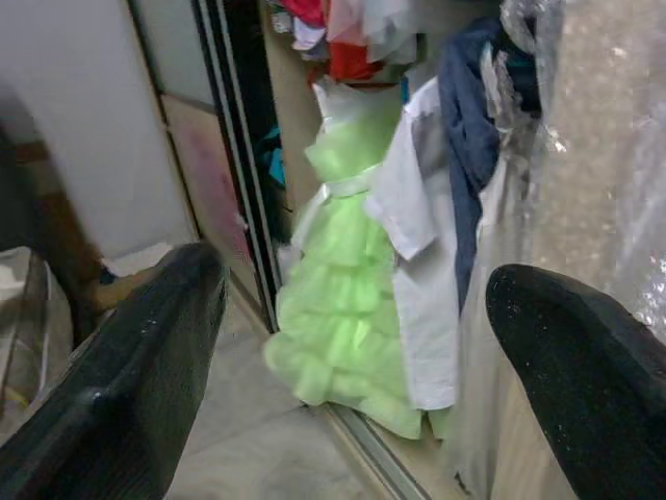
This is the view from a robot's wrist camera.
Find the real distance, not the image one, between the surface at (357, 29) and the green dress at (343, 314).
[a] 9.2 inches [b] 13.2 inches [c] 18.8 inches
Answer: c
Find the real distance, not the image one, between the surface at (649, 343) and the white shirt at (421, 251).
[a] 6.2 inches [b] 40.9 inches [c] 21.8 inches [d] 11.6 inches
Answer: c
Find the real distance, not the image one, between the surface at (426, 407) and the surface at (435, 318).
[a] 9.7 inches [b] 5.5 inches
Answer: b
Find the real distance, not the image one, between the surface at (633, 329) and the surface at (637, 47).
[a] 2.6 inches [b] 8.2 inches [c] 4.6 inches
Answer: b
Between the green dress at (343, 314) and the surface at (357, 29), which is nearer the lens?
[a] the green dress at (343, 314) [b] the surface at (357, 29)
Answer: b
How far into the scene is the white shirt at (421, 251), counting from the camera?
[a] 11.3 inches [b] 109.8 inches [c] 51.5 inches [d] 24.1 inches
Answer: d
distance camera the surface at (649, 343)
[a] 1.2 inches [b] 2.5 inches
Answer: b
